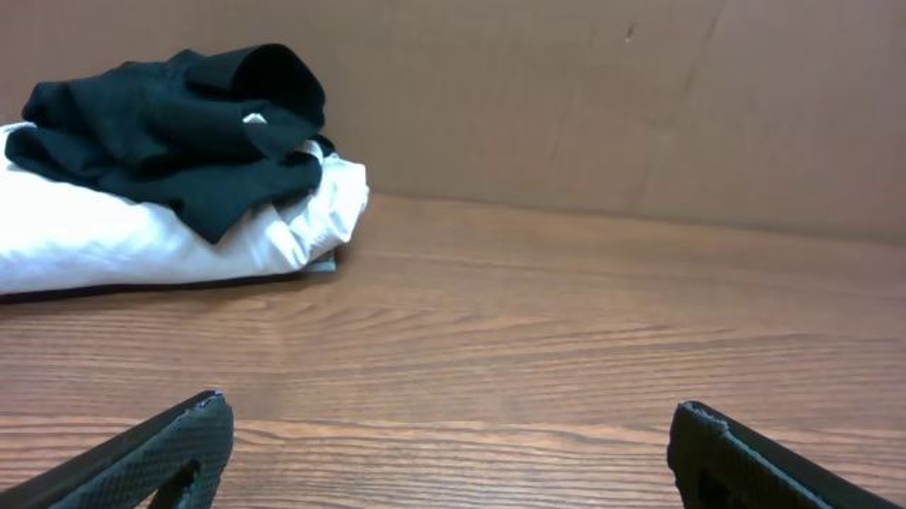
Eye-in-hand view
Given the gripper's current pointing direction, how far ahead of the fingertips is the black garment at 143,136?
about 10.6 in
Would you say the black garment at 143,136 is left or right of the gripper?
left
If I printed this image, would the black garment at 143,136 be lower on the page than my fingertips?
no
